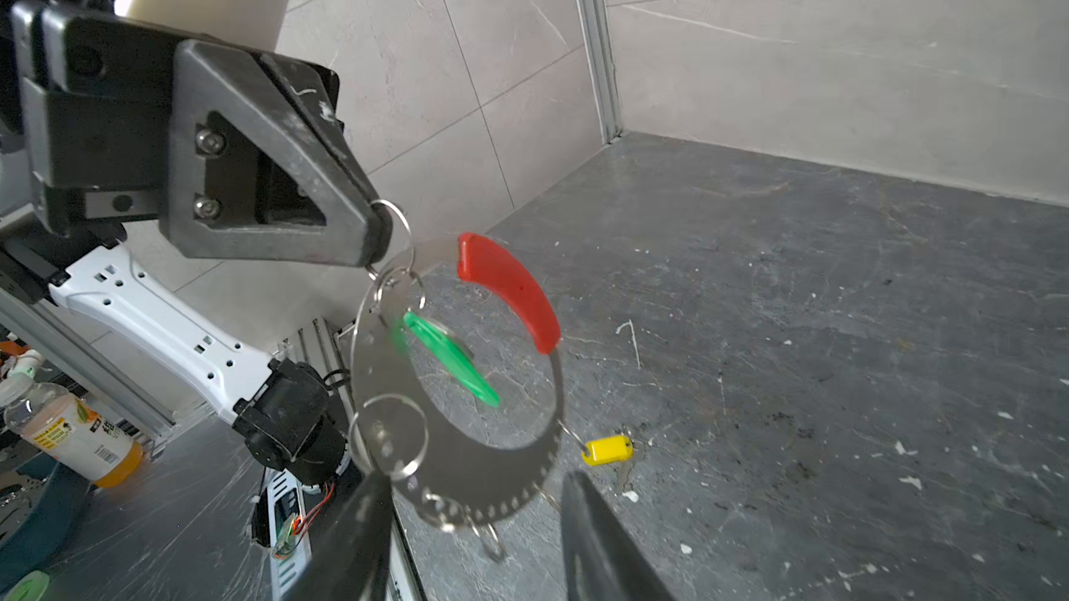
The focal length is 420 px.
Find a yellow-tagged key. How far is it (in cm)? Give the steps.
Position in the image: (608, 450)
Edge pixels: (582, 455), (633, 445)
Apparent size = sqrt((633 - 582)^2 + (455 - 445)^2) = 52 px
Real size: about 4.8 cm
Depth = focal length * real size / apparent size = 420 * 4.8 / 52 = 38.8 cm
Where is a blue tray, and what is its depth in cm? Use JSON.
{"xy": [18, 556], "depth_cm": 53.5}
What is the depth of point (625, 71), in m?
0.854
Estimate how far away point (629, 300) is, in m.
0.533
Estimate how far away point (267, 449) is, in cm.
41.8
